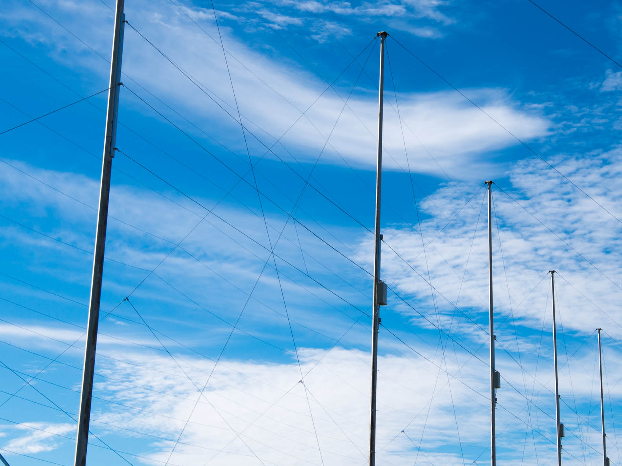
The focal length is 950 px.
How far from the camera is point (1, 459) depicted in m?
18.8

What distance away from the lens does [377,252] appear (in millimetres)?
36023

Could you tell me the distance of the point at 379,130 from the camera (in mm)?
37843

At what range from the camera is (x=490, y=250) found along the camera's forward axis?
46.2 meters
